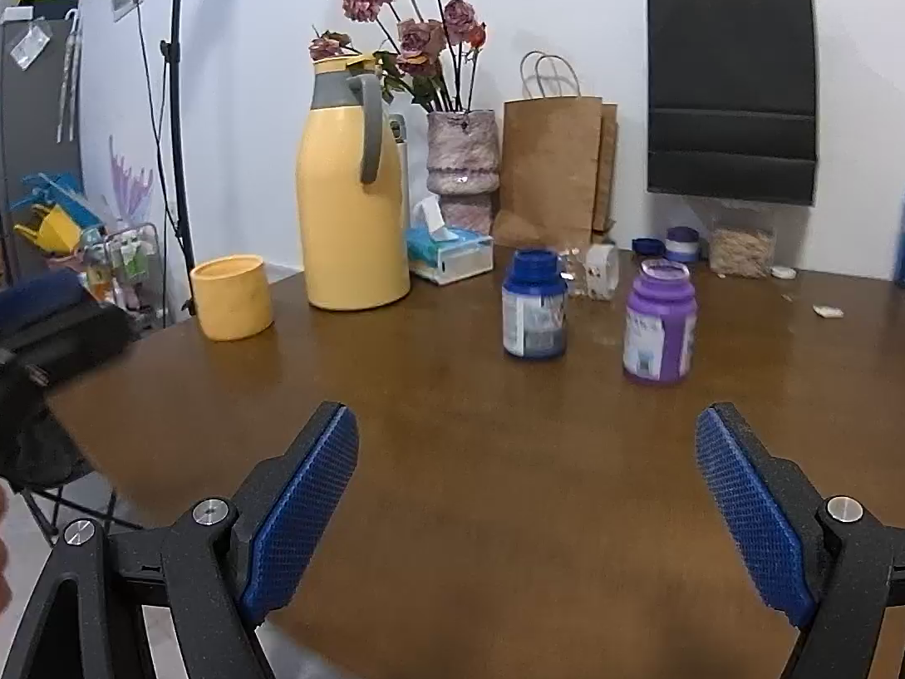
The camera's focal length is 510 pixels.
[request] How long is the purple jar at 661,322, as best you can tell, in centimeters? Answer in JSON.
[reply] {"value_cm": 11.0}
[request] Do you know how wide the purple jar at 661,322 is, in centimeters? Answer in JSON.
[reply] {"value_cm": 6.2}
[request] Would a 9 cm slot accommodate the blue jar at 536,306 widthwise? Answer in JSON.
[reply] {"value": true}
[request] Is the blue jar at 536,306 or is the tall yellow thermos the farther one from the camera? Answer in JSON.
[reply] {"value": "tall yellow thermos"}
[request] Estimate the actual length of the blue jar at 536,306. (in centimeters) Answer in JSON.
[reply] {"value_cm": 10.6}
